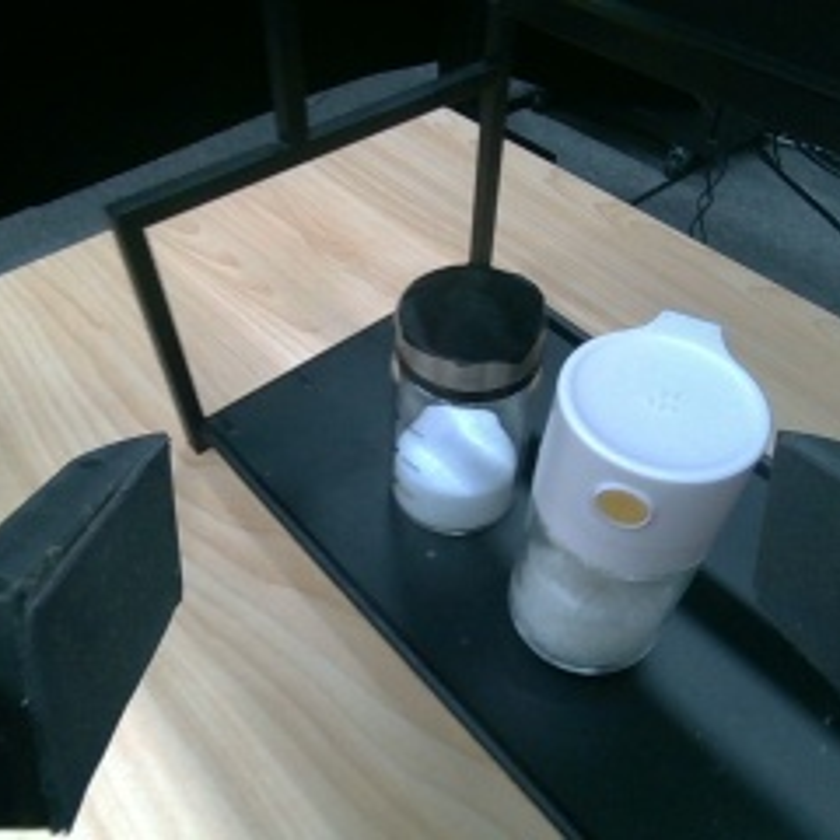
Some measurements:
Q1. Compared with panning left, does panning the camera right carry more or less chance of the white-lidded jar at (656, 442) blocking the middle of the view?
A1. more

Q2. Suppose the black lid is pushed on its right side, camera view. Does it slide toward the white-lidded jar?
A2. no

